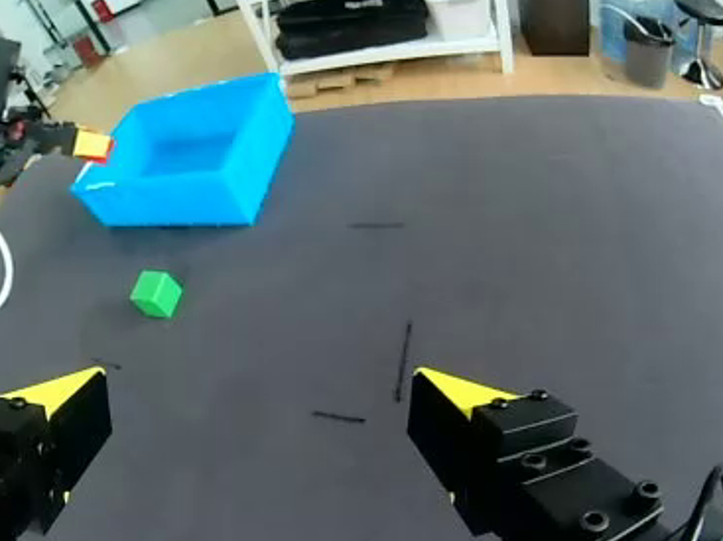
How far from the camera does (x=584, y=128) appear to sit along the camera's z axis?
36.2 centimetres

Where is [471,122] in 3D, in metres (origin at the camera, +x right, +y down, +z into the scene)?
(0.119, -0.147, 0.402)

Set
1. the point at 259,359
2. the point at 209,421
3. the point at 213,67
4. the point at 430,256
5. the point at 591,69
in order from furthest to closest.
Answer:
1. the point at 213,67
2. the point at 591,69
3. the point at 430,256
4. the point at 259,359
5. the point at 209,421

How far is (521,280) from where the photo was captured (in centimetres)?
29.3

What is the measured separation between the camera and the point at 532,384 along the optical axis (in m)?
0.25

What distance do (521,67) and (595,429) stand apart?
71.00 inches

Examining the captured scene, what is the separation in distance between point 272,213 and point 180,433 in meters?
0.22

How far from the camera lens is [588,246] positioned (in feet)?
0.96

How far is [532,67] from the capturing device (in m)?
1.60

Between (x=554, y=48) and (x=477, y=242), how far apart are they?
1804 mm

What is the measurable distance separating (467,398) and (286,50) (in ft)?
6.58

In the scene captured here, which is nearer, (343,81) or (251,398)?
(251,398)

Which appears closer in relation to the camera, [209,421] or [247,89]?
[209,421]

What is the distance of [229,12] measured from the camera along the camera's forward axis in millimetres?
2989

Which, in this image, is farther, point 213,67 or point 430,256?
point 213,67

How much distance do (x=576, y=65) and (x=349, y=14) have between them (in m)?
1.07

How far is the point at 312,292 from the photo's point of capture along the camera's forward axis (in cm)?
32.9

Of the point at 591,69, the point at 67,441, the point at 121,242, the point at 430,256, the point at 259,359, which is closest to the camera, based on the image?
the point at 67,441

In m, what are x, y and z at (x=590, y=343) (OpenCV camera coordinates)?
(0.158, 0.052, 0.252)

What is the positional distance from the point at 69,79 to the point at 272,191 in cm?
465.5

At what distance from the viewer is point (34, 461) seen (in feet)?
0.19

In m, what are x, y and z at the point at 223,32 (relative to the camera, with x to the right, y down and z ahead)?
(-0.991, -1.832, 2.693)

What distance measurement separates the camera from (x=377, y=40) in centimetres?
166.0
